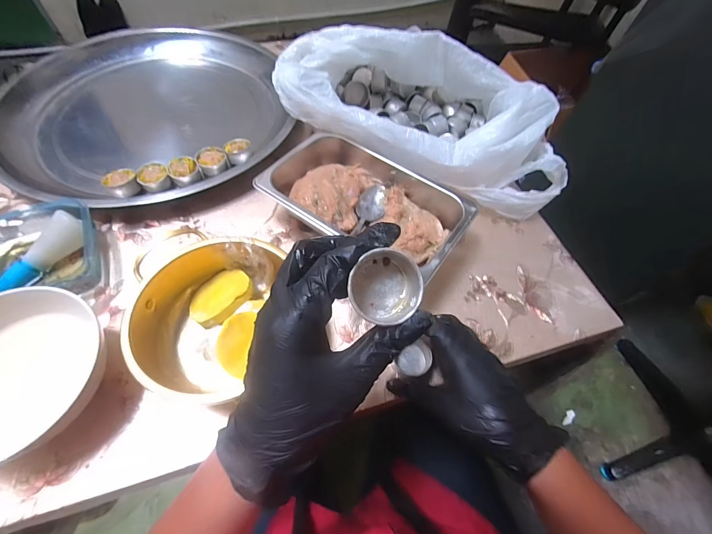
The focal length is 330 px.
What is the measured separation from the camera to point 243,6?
2055 millimetres

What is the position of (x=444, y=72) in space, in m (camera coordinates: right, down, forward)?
(0.143, -0.314, 0.530)

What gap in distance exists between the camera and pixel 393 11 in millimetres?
2028

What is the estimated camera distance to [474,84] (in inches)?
20.31

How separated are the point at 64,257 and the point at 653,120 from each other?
4.950 feet

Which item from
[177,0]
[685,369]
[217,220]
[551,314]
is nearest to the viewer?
[551,314]

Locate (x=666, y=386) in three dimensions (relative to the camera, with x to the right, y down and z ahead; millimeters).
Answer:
(1025, 394, 1084)

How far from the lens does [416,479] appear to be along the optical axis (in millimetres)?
482

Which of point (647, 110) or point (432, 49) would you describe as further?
point (647, 110)

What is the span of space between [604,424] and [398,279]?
1.281 metres

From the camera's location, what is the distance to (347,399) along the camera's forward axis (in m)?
0.183

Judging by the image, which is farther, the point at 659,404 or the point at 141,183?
the point at 659,404

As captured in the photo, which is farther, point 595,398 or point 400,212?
point 595,398

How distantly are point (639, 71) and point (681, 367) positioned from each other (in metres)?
0.969

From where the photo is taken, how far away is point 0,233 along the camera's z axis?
44.5cm

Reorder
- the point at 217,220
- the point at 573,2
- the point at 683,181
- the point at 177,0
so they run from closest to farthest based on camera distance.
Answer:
the point at 217,220
the point at 683,181
the point at 573,2
the point at 177,0

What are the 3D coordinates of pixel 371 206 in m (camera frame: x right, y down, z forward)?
(0.022, -0.085, 0.461)

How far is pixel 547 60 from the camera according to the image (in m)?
1.838

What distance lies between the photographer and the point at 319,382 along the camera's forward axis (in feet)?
0.581

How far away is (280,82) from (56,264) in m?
0.382

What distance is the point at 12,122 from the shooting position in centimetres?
51.7

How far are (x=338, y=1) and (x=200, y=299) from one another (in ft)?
7.386

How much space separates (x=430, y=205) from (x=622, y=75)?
3.535ft
